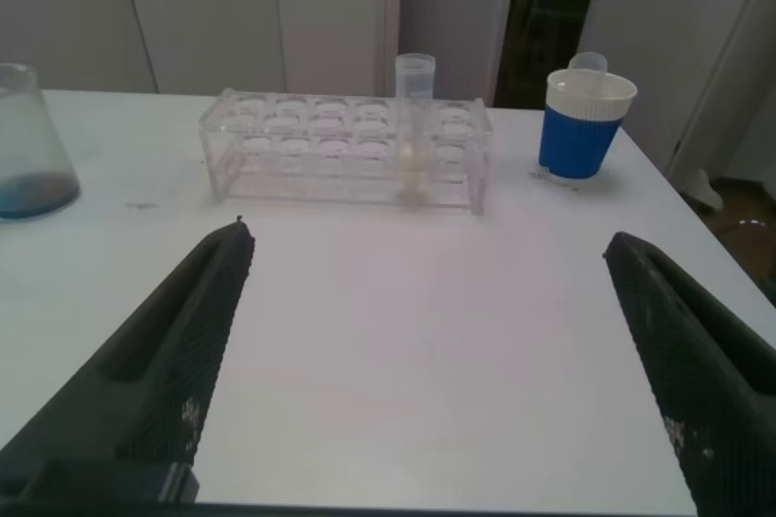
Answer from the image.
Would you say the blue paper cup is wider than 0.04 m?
Yes
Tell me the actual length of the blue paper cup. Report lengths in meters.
0.098 m
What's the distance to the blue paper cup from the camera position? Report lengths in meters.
0.402 m
